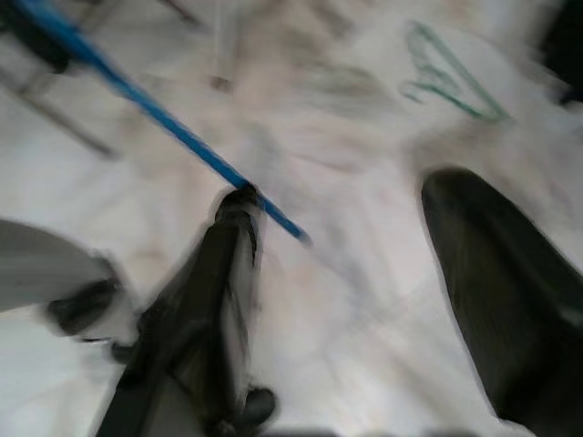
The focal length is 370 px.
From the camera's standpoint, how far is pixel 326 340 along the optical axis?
729 mm

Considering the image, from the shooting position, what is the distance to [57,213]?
912mm

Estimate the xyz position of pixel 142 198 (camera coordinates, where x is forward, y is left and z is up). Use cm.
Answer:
(90.3, 36.6, 3.6)

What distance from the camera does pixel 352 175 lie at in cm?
87.2

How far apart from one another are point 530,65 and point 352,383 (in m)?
0.900

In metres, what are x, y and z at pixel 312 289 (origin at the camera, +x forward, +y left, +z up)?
(0.774, -0.044, -0.158)

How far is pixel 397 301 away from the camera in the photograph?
744mm

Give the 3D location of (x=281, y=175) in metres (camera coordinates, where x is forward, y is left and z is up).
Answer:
(0.890, 0.026, 0.092)

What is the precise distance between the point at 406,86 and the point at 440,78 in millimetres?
91

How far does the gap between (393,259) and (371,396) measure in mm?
270

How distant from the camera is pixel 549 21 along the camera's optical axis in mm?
810

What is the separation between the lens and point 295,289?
0.778 m

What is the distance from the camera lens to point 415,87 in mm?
954

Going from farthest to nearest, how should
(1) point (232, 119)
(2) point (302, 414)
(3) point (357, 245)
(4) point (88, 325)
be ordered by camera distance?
(1) point (232, 119)
(3) point (357, 245)
(2) point (302, 414)
(4) point (88, 325)

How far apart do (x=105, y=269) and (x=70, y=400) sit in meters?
0.554

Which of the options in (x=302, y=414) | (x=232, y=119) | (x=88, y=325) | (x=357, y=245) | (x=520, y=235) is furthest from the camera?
(x=232, y=119)

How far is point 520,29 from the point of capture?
3.269 feet

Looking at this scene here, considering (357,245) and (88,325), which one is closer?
(88,325)

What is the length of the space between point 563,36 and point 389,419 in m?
0.856

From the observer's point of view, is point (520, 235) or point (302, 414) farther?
point (302, 414)

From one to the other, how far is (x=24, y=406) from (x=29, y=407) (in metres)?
0.013

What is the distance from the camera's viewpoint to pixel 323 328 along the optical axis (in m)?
0.740

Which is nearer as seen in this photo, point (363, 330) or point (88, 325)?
point (88, 325)
